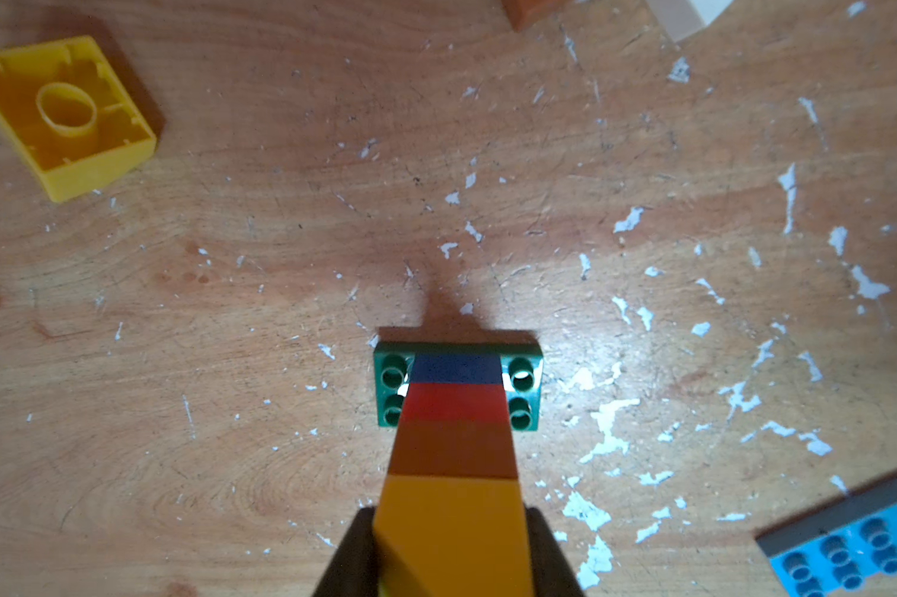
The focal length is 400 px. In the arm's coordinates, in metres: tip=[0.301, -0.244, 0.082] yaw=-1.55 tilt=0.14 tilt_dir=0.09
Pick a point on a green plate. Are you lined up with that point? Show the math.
Green plate: at (393, 381)
Spot straight below the gripper: (444, 526)
Error right in the picture ≈ -0.020 m
Error up in the picture ≈ 0.002 m
Picture right, in the arm's axes = (cos(yaw), sin(yaw)) = (cos(-1.55), sin(-1.55)) = (0.021, -1.000)
Picture up, in the arm's axes = (-sin(yaw), cos(yaw)) = (1.000, 0.021)
Move = error right * picture right + error up * picture up = -0.020 * (0.021, -1.000) + 0.002 * (1.000, 0.021) = (0.002, 0.020) m
Target = tip + move = (0.301, -0.244) + (0.002, 0.020) = (0.303, -0.224) m
Distance to move = sqrt(0.002^2 + 0.020^2) = 0.02010 m
Lined up (within 0.02 m)? 0.02010 >= 0.02, so no
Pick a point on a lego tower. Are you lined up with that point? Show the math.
Lego tower: at (454, 424)
Spot straight below the gripper: (444, 526)
Error right in the picture ≈ 0.002 m
Error up in the picture ≈ 0.012 m
Picture right, in the arm's axes = (cos(yaw), sin(yaw)) = (cos(-1.55), sin(-1.55)) = (0.021, -1.000)
Picture up, in the arm's axes = (-sin(yaw), cos(yaw)) = (1.000, 0.021)
Move = error right * picture right + error up * picture up = 0.002 * (0.021, -1.000) + 0.012 * (1.000, 0.021) = (0.012, -0.002) m
Target = tip + move = (0.301, -0.244) + (0.012, -0.002) = (0.313, -0.246) m
Distance to move = sqrt(0.012^2 + (-0.002)^2) = 0.012 m
Lined up (within 0.02 m)? 0.012 < 0.02, so yes
